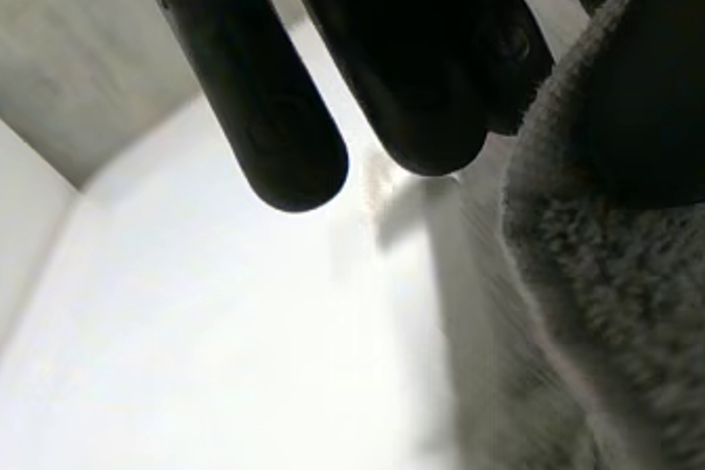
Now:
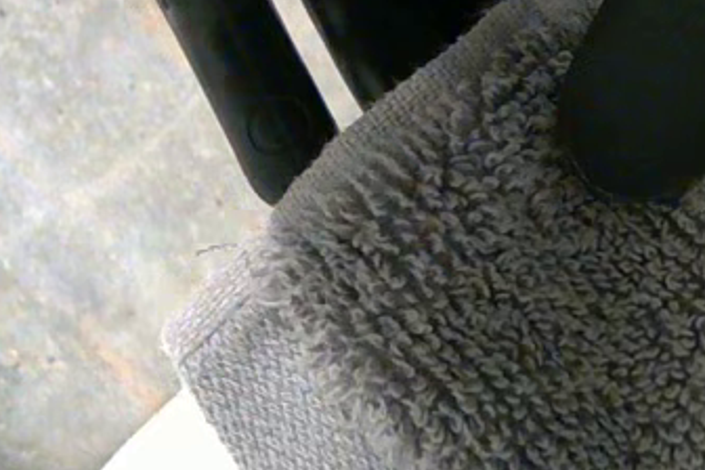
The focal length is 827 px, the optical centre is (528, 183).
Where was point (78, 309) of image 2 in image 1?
[103, 47]
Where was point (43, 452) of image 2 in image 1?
[71, 143]
